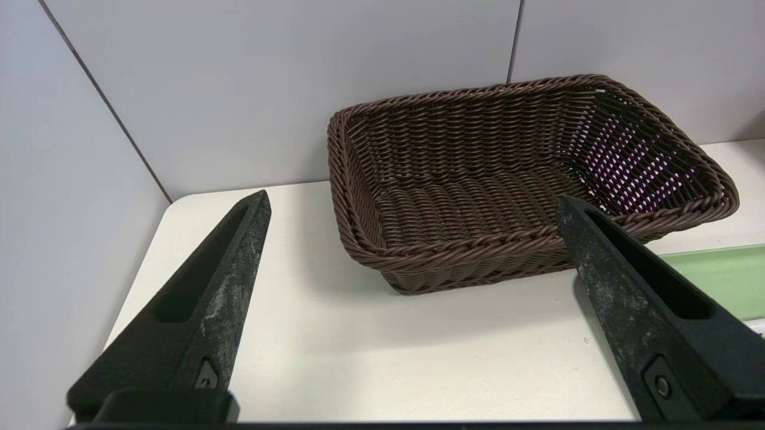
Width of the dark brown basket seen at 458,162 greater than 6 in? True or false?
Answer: true
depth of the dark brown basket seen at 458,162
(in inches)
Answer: 16.7 in
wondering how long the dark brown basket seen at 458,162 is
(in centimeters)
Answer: 29.5 cm
